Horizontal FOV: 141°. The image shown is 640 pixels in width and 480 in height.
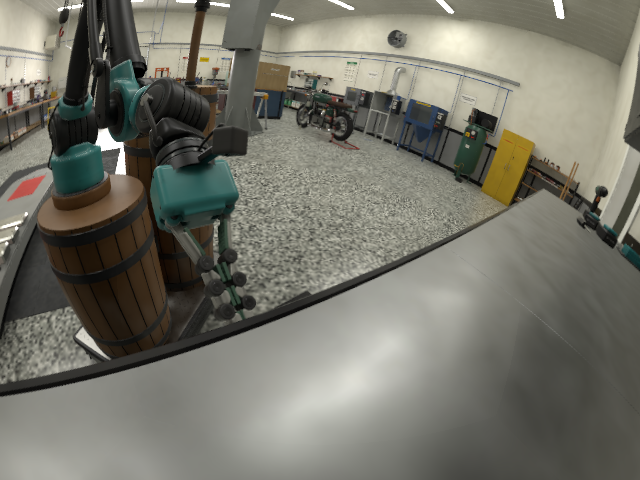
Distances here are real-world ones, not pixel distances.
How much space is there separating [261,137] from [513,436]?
505.8cm

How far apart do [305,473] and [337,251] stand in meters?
1.830

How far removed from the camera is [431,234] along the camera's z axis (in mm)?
2463

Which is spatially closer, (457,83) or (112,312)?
(112,312)

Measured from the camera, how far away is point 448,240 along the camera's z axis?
0.228 meters

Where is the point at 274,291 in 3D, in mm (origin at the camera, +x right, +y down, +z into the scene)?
(-256, 289, 1430)

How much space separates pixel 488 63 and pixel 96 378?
7068mm

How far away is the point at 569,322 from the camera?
0.152 metres

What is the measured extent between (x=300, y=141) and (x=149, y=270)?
4.570 meters

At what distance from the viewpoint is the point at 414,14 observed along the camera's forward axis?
505.6cm

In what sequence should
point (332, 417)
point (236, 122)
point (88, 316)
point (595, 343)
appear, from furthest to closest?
point (236, 122) > point (88, 316) > point (595, 343) > point (332, 417)

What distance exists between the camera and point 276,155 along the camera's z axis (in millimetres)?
3667

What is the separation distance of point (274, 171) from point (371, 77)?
6106 mm

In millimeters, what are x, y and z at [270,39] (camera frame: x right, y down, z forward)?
(-2390, -9679, 9825)

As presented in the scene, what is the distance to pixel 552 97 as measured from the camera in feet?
10.776

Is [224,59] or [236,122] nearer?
[236,122]

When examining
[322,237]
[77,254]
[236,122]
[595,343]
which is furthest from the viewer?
[236,122]

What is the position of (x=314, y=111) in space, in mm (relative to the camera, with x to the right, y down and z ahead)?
(-128, -2989, 5560)

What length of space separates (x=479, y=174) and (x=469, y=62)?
282.0cm

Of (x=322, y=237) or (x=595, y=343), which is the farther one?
(x=322, y=237)

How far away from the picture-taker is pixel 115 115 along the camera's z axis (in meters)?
0.243

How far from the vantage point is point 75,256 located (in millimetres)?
440

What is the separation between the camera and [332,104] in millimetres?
5036
